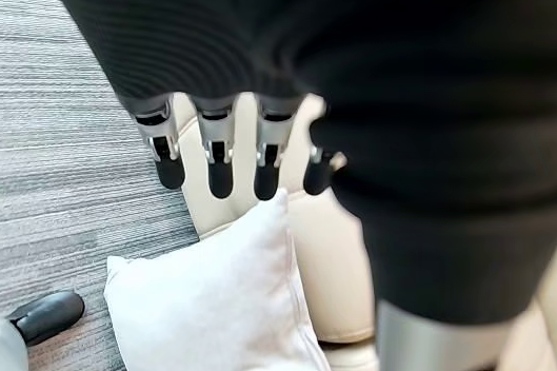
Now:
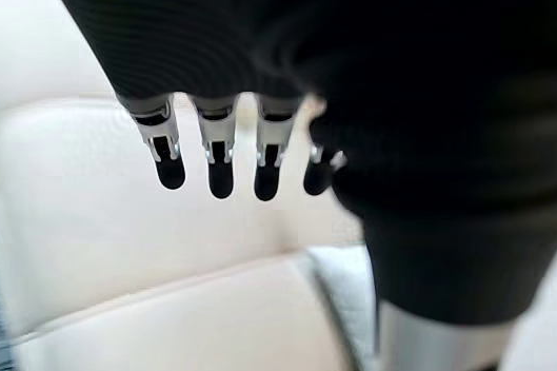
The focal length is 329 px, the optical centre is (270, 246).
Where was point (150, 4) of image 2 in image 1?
on the gripper
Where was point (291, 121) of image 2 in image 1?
on the gripper
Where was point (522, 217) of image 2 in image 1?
on the gripper
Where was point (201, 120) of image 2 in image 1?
on the gripper
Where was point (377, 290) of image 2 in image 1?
on the gripper
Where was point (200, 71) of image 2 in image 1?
on the gripper
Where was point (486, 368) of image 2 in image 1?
on the gripper
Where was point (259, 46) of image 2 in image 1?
on the gripper
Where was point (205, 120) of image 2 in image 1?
on the gripper
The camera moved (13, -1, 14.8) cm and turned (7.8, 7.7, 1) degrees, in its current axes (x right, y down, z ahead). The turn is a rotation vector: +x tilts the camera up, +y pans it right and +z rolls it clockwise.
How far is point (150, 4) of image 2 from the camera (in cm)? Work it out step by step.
Same point in image 1: it moves with the camera, so can't triangulate
Depth ≈ 6.3 cm
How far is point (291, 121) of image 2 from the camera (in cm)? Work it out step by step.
Same point in image 1: it moves with the camera, so can't triangulate
Depth ≈ 14.6 cm
